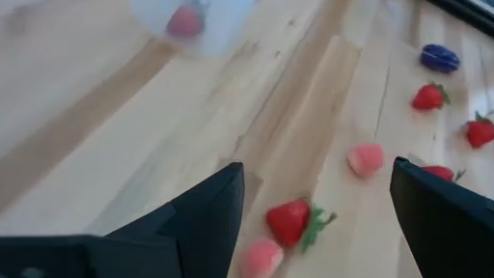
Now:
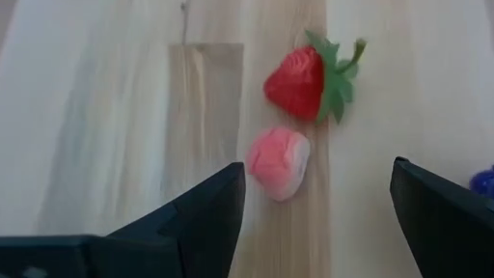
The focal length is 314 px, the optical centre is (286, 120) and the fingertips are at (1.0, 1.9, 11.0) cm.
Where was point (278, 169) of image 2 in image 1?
[264, 264]
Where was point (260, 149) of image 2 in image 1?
[254, 249]
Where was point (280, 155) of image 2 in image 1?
[269, 255]
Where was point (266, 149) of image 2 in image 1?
[261, 249]
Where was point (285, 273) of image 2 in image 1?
out of view
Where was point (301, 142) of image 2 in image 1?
[281, 255]
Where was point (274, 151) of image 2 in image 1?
[267, 251]
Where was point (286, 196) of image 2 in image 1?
out of view
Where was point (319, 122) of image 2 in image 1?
[291, 249]
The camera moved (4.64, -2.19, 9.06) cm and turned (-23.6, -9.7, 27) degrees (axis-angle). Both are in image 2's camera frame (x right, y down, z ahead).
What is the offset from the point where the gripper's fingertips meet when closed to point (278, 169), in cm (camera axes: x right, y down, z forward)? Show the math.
Same point in image 1: (264, 264)
Lens distortion: small
With the camera's turn undone = (264, 264) rotated by (23.6, 9.7, -27) degrees = (350, 114)
Disparity in x = 350 - 278 = 72 px
Pixels from centre = 350 - 286 = 64 px
Depth = (focal length × move right - pixels from centre × move ahead) / disparity = (314 × 4.64 - 64 × 9.06) / 72 = (1456.96 - 579.84) / 72 = 877.12 / 72 = 12.2 cm
Right of the camera = (x - centre x) × depth / focal length = (278 - 286) × 12.2 / 314 = -0.3 cm
Down from the camera = (y - centre y) × depth / focal length = (169 - 120) × 12.2 / 314 = 1.9 cm
Offset = (right, down, depth) - fingertips = (-0.3, 1.9, 12.2) - (1.0, 1.9, 11.0) = (-1.3, 0.0, 1.2) cm
Between the fingers? maybe
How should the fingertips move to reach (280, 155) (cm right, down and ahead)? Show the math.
Same point in image 1: (269, 255)
Lens distortion: small
With the camera's turn undone = (269, 255) rotated by (23.6, 9.7, -27) degrees = (351, 105)
Disparity in x = 351 - 280 = 71 px
Pixels from centre = 351 - 286 = 65 px
Depth = (focal length × move right - pixels from centre × move ahead) / disparity = (314 × 4.64 - 65 × 9.06) / 71 = (1456.96 - 588.9) / 71 = 868.06 / 71 = 12.2 cm
Right of the camera = (x - centre x) × depth / focal length = (280 - 286) × 12.2 / 314 = -0.2 cm
Down from the camera = (y - centre y) × depth / focal length = (155 - 120) × 12.2 / 314 = 1.4 cm
Offset = (right, down, depth) - fingertips = (-0.2, 1.4, 12.2) - (1.0, 1.9, 11.0) = (-1.2, -0.5, 1.2) cm
Between the fingers? maybe
